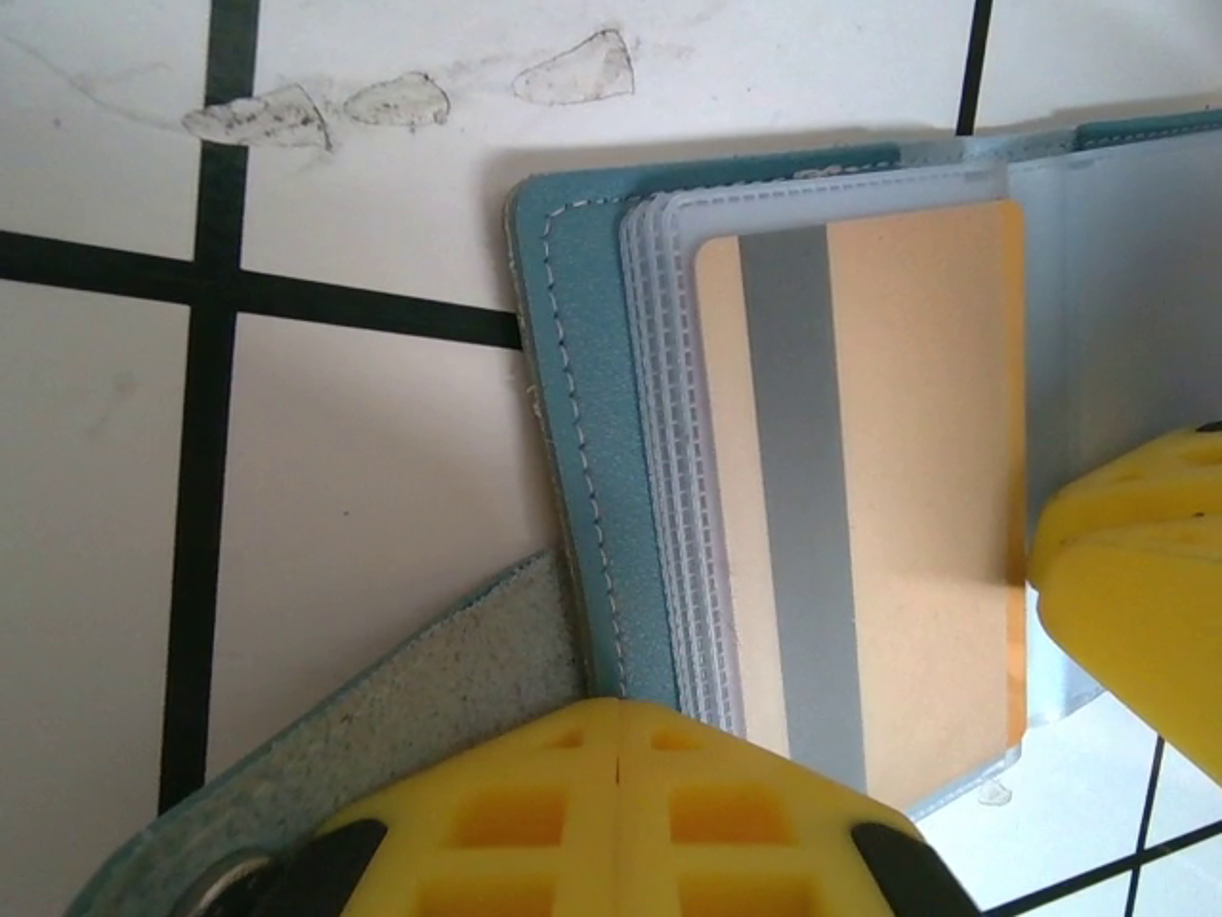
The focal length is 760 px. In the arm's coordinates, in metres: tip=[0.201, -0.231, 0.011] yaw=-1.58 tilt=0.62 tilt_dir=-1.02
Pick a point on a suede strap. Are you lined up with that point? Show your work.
Suede strap: pixel (422, 709)
Spot straight below the gripper: (602, 724)
Error right in the picture ≈ -0.024 m
Error up in the picture ≈ 0.008 m
Picture right, in the arm's axes = (cos(yaw), sin(yaw)) = (cos(-1.58), sin(-1.58)) = (-0.009, -1.000)
Picture up, in the arm's axes = (-sin(yaw), cos(yaw)) = (1.000, -0.009)
Move = error right × picture right + error up × picture up = -0.024 × (-0.009, -1.000) + 0.008 × (1.000, -0.009) = (0.008, 0.024) m
New position = tip + move = (0.201, -0.231) + (0.008, 0.024) = (0.209, -0.207) m
Distance to move = √(0.008² + 0.024²) = 0.025 m
Lined up (within 0.02 m)? 0.025 ≥ 0.02, so no
